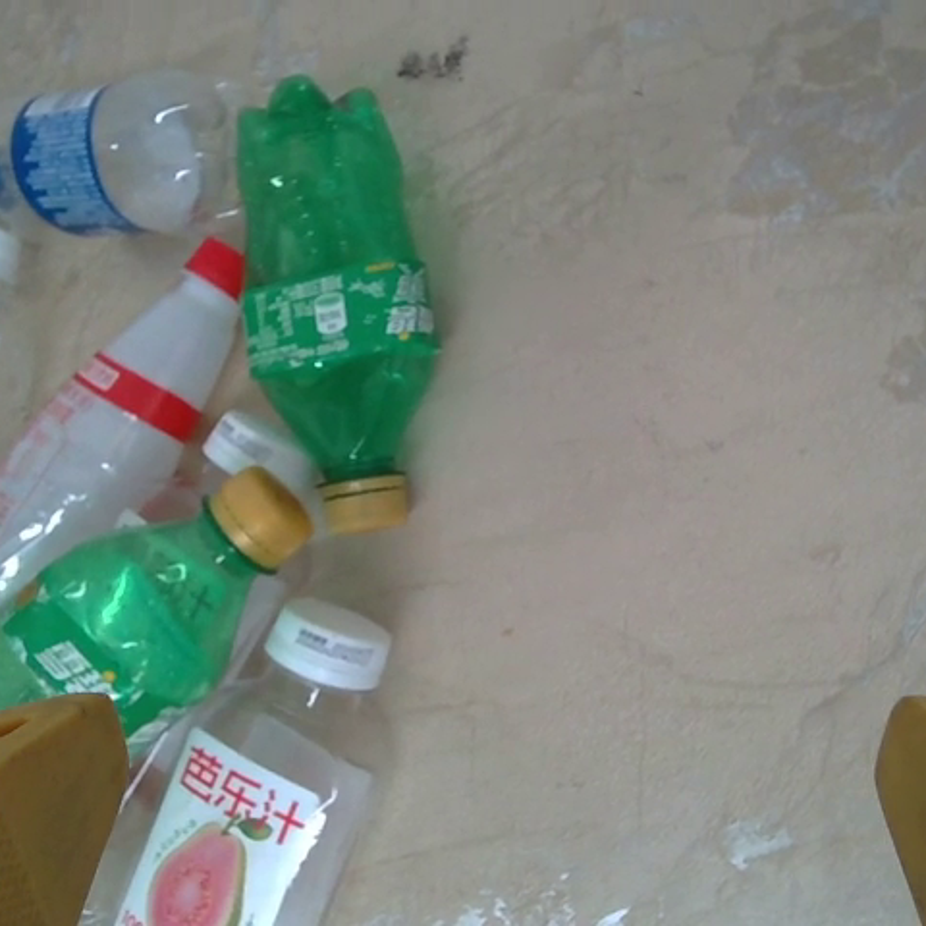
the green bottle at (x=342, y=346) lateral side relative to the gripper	Left.
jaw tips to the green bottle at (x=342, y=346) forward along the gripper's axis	183mm.
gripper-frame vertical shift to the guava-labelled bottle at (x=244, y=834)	Down by 139mm.
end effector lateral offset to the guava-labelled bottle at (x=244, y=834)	Left by 81mm.
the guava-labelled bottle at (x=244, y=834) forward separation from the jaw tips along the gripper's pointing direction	89mm.
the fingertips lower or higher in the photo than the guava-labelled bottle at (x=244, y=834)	Higher.
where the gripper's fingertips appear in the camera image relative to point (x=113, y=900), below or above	Above.
